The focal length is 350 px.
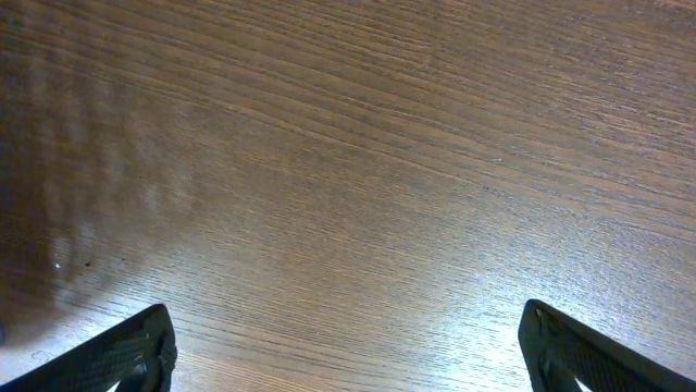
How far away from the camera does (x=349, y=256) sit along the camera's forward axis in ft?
0.719

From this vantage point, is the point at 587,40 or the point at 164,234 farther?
the point at 164,234

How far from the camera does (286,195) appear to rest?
0.210 m

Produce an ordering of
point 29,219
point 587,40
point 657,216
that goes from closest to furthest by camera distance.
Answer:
1. point 587,40
2. point 657,216
3. point 29,219

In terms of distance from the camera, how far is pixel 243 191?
0.212 metres

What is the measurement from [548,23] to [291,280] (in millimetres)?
201

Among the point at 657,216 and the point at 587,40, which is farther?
the point at 657,216

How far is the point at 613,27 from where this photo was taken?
167 mm

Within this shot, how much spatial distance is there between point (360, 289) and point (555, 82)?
159 millimetres

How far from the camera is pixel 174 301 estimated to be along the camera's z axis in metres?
0.242

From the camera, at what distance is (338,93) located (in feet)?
0.620

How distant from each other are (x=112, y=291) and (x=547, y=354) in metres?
0.268

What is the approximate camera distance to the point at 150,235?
22.7 centimetres

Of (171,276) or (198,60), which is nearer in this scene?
(198,60)

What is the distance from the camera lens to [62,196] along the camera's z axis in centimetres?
22.4

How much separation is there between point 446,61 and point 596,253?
5.56 inches

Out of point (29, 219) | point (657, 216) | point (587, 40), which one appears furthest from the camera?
point (29, 219)

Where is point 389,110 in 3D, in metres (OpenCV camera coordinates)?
(0.022, -0.046, 0.189)

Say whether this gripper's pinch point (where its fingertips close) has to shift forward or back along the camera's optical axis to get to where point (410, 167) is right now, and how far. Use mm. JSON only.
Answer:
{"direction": "forward", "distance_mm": 103}

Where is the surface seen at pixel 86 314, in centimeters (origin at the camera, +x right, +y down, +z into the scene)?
(-19.0, 8.5, 25.3)

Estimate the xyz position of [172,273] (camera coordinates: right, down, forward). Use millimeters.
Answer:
(-118, 52, 235)

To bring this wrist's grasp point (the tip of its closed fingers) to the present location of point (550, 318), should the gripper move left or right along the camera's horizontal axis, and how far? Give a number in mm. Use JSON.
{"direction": "right", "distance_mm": 49}

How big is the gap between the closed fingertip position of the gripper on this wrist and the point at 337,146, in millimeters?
120

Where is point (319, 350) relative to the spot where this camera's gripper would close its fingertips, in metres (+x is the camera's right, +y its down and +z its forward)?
(-0.019, 0.073, 0.149)

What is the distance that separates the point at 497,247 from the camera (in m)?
0.208

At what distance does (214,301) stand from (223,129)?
4.63 inches

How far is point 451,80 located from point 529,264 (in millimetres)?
118
